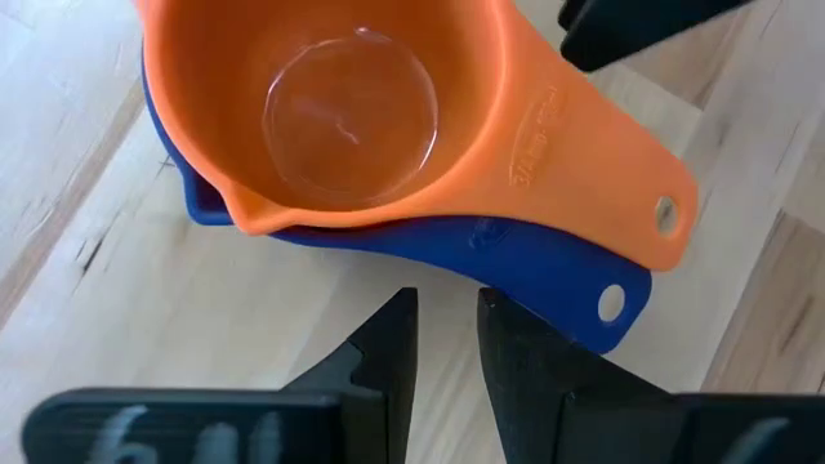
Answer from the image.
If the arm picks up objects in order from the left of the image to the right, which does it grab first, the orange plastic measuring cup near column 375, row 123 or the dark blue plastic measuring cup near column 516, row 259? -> the orange plastic measuring cup
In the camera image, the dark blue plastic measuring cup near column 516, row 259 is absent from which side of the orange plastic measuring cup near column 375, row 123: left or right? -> left
